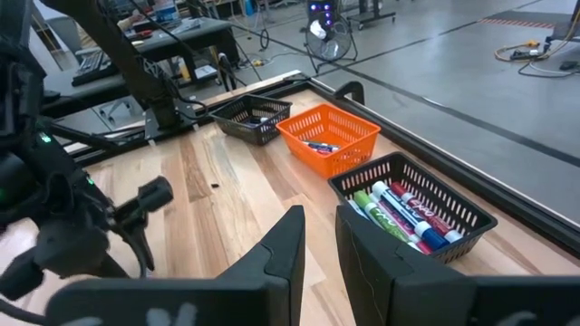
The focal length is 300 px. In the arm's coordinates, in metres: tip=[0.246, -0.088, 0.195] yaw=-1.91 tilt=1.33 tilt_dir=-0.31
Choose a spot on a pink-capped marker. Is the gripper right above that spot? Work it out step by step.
Pink-capped marker: pixel (408, 198)
Spot straight below the gripper: below the picture
Gap right in the picture ≈ 0.113 m
Gap up in the picture ≈ 0.201 m
Picture right, in the arm's axes = (cos(yaw), sin(yaw)) = (cos(-1.91), sin(-1.91)) = (-0.333, -0.943)
Picture up, in the arm's axes = (-sin(yaw), cos(yaw)) = (0.943, -0.333)
Move = gap right * picture right + gap up * picture up = 0.113 * (-0.333, -0.943) + 0.201 * (0.943, -0.333) = (0.152, -0.173) m
Target = tip + move = (0.246, -0.088) + (0.152, -0.173) = (0.398, -0.261) m
Length of the move = sqrt(0.152^2 + (-0.173)^2) = 0.230 m
Lined up (within 0.02 m)? 0.230 >= 0.02, so no
